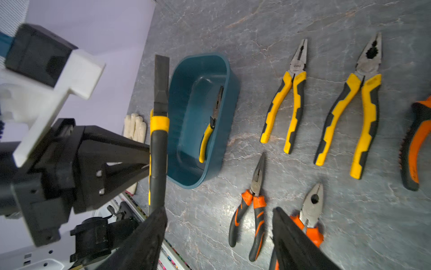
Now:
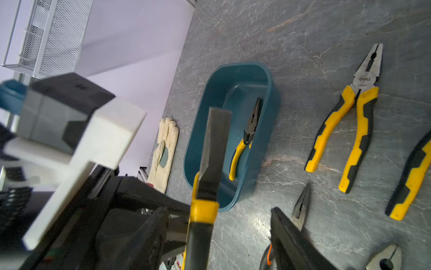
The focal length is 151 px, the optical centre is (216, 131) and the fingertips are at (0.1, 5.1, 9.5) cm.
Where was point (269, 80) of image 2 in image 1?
[227, 68]
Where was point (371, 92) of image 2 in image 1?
[301, 75]
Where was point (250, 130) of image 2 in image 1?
[215, 115]
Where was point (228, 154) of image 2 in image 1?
[197, 140]
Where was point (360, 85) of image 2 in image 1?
[294, 70]
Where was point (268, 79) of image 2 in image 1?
[227, 68]
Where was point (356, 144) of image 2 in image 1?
[293, 115]
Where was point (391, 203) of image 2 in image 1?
[316, 155]
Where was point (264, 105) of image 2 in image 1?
[224, 91]
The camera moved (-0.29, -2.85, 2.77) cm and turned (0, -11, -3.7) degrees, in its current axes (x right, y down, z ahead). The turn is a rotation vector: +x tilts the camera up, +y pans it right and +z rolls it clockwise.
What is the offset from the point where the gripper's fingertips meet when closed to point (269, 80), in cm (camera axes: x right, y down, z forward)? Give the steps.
Match in image 1: (227, 68)
Lens distortion: small, but non-square pixels can throw off triangulation
Depth ≈ 22.4 cm
Right of the camera ≈ 7.8 cm
Down from the camera ≈ -7.0 cm
From the fingertips = (right, down, depth) − fingertips = (7.8, -7.0, 22.4) − (0.1, 5.1, 9.5) = (7.7, -12.1, 12.9) cm
Is that point where the fingertips would close? no
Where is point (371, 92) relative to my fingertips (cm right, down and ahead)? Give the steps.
Match in image 1: (301, 75)
Lens distortion: small
Corrected for the turn = (301, 75) rotated by (0, 11, 3.7) degrees = (349, 74)
Disparity in x = 349 − 371 = -22 px
Pixels from centre = 349 − 216 = 133 px
Depth = (focal length × move right − pixels from centre × move ahead) ÷ disparity = (151 × (-0.29) − 133 × 2.77) ÷ (-22) = (-43.79 − 368.41) ÷ (-22) = -412.2 ÷ (-22) = 18.7 cm
Right of the camera ≈ 19.2 cm
Down from the camera ≈ -4.4 cm
From the fingertips = (right, down, depth) − fingertips = (19.2, -4.4, 18.7) − (0.1, 5.1, 9.5) = (19.1, -9.5, 9.2) cm
Is that point where the fingertips would close? no
